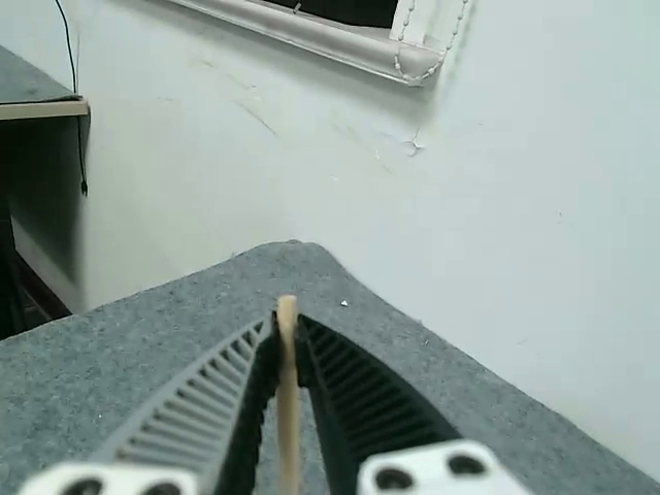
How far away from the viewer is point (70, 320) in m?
0.410

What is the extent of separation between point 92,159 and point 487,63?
87.2 centimetres

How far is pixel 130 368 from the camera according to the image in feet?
1.256

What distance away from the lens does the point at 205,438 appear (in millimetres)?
81

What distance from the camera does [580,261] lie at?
441 millimetres

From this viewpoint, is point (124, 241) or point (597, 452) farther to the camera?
point (124, 241)

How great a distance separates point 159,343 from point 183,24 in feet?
1.714

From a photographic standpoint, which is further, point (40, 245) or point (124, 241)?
point (40, 245)

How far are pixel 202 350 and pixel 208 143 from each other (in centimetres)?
42.8

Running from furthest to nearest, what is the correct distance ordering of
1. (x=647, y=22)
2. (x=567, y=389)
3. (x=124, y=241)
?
1. (x=124, y=241)
2. (x=567, y=389)
3. (x=647, y=22)

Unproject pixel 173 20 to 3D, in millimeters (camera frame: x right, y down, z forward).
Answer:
(-239, -352, 719)

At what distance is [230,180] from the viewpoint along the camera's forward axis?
736 millimetres

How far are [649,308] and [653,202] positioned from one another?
96 millimetres

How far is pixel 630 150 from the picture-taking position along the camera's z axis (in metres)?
0.393

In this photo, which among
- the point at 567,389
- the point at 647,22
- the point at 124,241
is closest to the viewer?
the point at 647,22

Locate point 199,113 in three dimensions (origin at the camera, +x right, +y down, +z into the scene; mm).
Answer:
(-205, -214, 740)

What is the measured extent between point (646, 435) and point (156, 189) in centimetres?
82.2

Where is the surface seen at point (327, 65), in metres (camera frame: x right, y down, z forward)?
(-0.002, -0.221, 0.563)

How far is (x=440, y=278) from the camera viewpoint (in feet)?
1.771

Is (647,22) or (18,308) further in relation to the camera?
(18,308)

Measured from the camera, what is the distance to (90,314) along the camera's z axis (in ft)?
1.382

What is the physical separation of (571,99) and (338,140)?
0.263 metres

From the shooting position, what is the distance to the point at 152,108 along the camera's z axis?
2.689ft
